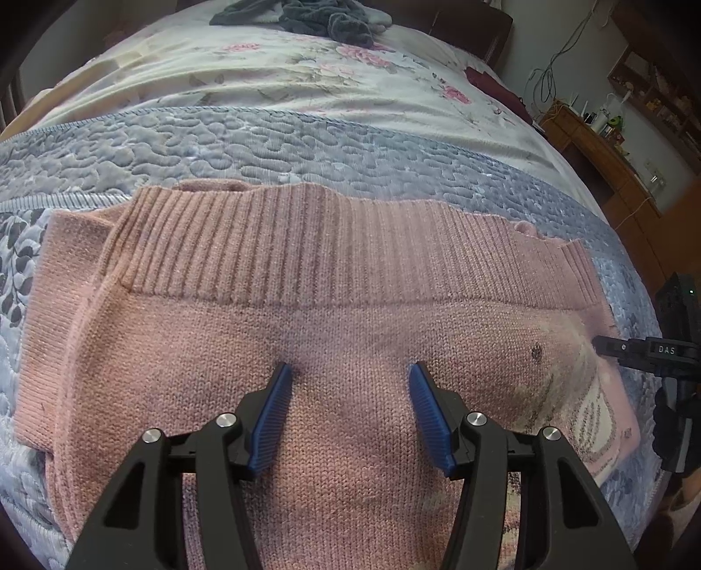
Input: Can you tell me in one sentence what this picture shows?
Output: A black gripper with blue finger pads is over a folded pink sweater lying on a bed with a greyish-blue quilted cover and floral bedding, with wooden furniture to the right.
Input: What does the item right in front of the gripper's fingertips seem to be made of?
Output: Soft knitted yarn
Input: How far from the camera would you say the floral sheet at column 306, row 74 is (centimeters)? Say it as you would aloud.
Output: thirty-three centimetres
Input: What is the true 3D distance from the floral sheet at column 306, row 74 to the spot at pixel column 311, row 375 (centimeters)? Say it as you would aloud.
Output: forty-seven centimetres
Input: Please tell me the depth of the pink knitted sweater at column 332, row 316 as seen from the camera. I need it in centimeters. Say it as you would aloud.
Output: thirteen centimetres
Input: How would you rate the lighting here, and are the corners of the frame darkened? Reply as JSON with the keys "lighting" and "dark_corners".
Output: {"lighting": "dim", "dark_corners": true}
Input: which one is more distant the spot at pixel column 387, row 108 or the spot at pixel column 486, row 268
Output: the spot at pixel column 387, row 108
